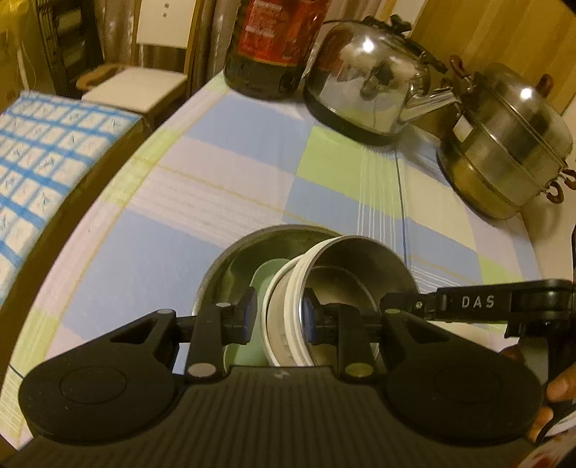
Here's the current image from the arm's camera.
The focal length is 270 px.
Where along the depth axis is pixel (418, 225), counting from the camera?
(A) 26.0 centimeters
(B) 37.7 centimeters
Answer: (B)
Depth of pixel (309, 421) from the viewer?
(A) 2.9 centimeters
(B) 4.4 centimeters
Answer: (B)
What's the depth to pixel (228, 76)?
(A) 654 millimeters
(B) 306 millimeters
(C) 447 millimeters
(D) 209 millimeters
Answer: (C)
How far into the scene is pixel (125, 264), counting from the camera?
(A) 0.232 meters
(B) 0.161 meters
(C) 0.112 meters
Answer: (A)
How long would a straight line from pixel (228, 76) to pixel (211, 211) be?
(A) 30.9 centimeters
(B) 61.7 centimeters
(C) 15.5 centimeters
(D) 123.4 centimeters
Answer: (A)
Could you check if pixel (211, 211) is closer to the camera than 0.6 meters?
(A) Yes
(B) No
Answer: (A)
